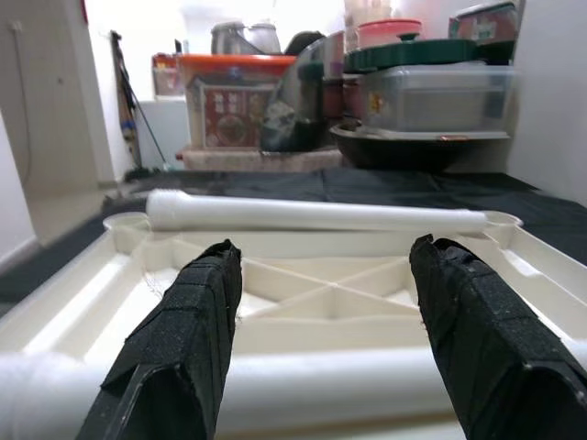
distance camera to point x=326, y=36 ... 120.0 cm
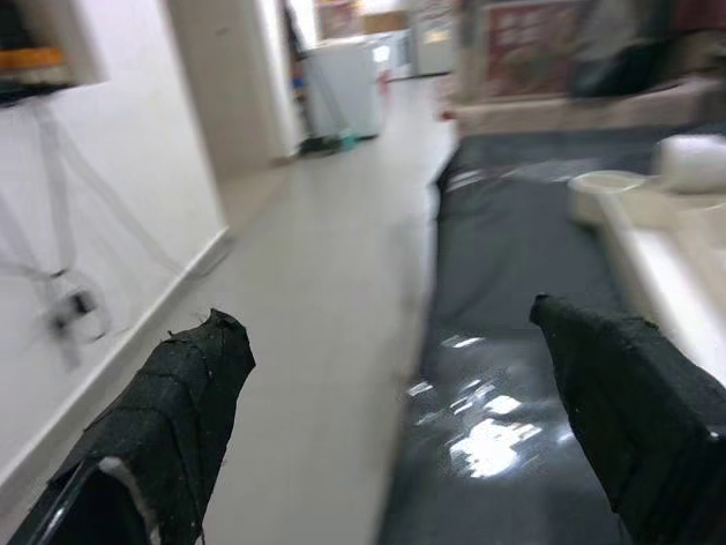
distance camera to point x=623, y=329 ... 7.9 cm
